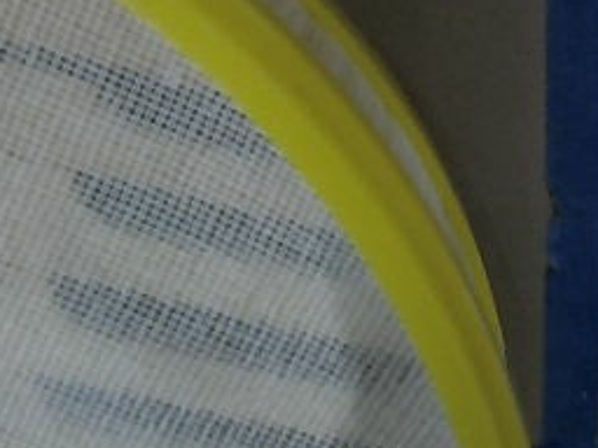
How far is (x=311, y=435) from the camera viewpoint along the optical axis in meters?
0.165

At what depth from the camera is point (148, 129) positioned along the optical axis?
0.498ft

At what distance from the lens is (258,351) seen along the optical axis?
162 millimetres

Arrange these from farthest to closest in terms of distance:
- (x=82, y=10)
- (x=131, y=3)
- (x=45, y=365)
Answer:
(x=45, y=365) > (x=82, y=10) > (x=131, y=3)

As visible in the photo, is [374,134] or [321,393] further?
[321,393]

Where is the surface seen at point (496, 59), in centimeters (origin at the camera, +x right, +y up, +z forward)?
(3.2, 2.6, 17.2)

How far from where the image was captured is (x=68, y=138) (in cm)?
15.4

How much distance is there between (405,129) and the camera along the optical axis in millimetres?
133

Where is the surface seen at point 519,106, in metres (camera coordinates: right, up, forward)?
(0.036, 0.019, 0.174)

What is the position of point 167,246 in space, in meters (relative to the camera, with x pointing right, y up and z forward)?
(-0.019, -0.003, 0.158)

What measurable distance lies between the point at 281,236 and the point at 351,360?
21 millimetres

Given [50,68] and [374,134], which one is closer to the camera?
[374,134]

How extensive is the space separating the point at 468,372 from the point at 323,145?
0.029m

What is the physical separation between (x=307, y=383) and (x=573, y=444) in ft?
0.189

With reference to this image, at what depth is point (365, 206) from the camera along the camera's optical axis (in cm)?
11.4

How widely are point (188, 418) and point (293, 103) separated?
7.1 cm

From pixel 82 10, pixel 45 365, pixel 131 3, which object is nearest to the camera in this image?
pixel 131 3

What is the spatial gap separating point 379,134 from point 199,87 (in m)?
0.039

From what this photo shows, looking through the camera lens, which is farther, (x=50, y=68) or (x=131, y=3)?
(x=50, y=68)

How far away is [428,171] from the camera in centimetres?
13.8

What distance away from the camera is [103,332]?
164mm

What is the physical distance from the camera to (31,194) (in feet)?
0.519
